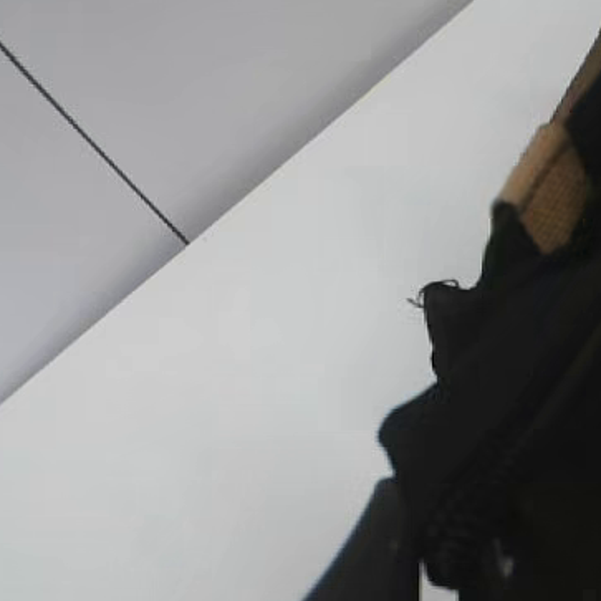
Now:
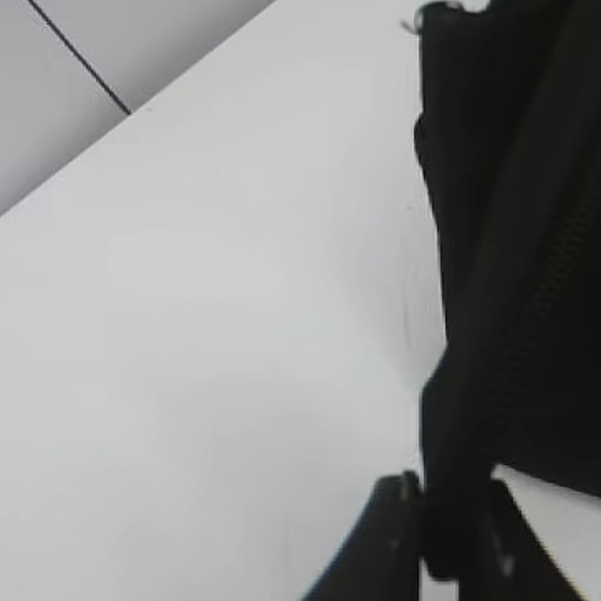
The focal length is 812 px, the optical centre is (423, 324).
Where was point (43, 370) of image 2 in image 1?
[102, 501]
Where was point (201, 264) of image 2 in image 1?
[245, 395]
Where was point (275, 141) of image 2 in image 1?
[310, 278]
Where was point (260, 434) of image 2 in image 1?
[304, 559]
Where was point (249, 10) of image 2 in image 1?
[283, 157]
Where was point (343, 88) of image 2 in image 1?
[370, 227]
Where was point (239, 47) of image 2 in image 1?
[275, 191]
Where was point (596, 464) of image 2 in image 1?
out of view
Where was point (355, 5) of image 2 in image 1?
[378, 150]
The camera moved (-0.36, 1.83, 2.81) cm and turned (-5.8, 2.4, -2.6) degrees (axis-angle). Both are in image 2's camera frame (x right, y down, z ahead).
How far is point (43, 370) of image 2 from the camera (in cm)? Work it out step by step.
Same point in image 1: (102, 501)
Lens distortion: small
Corrected for the turn = (102, 501) rotated by (5.8, -2.4, 2.6) degrees = (62, 403)
Parallax in y = 403 - 370 = 33 px
Pixels from centre = 403 - 324 = 79 px
Depth = (focal length × move down - pixels from centre × move ahead) / parallax = (812 × 1.83 - 79 × 2.81) / 33 = (1485.96 - 221.99) / 33 = 1263.97 / 33 = 38.3 cm
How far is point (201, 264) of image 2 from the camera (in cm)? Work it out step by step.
Same point in image 1: (245, 395)
Lens distortion: small
Corrected for the turn = (245, 395) rotated by (5.8, -2.4, 2.6) degrees = (208, 304)
Parallax in y = 304 - 264 = 40 px
Pixels from centre = 304 - 324 = -20 px
Depth = (focal length × move down - pixels from centre × move ahead) / parallax = (812 × 1.83 - (-20) × 2.81) / 40 = (1485.96 - (-56.2)) / 40 = 1542.16 / 40 = 38.6 cm
